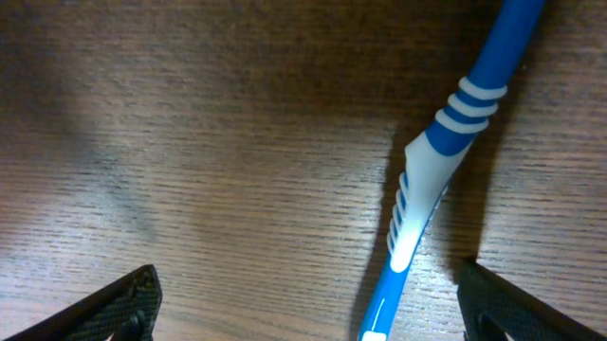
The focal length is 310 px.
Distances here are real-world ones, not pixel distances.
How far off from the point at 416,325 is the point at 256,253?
0.218ft

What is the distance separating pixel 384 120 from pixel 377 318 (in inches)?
2.56

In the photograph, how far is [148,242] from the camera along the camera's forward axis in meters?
0.11

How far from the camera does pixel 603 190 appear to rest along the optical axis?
0.249 ft

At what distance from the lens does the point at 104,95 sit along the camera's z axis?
0.254 ft

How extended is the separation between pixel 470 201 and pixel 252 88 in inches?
2.51

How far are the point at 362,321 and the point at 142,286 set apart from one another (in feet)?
0.24

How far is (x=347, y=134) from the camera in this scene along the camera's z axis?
76mm

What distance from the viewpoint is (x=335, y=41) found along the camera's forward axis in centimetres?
6.4

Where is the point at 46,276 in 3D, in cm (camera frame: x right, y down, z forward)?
(-10.4, 4.4, 12.5)

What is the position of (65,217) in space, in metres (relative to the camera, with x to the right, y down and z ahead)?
(-0.080, 0.016, 0.104)

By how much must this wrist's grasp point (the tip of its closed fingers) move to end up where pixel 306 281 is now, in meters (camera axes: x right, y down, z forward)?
(0.002, 0.005, 0.013)

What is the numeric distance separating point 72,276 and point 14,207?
0.04 meters

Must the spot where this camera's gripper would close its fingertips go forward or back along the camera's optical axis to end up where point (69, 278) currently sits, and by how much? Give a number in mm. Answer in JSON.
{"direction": "forward", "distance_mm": 29}

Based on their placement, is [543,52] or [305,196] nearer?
[543,52]

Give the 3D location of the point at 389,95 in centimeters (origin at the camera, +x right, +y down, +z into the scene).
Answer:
(2.0, -1.7, 6.9)

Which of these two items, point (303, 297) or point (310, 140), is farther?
point (303, 297)

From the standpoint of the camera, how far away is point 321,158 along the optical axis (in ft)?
0.26

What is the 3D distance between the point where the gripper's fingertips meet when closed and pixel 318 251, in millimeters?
11

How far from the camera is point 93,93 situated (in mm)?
78

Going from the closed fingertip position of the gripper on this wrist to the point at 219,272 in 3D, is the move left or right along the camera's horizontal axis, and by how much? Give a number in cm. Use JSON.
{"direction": "left", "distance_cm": 2.9}

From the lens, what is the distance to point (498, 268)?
94mm

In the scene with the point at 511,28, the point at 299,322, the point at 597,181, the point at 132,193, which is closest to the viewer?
the point at 511,28

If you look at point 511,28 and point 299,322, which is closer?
point 511,28

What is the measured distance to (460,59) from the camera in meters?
0.06

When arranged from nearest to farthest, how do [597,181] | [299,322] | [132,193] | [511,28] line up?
[511,28]
[597,181]
[132,193]
[299,322]

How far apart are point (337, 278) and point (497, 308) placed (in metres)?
0.05
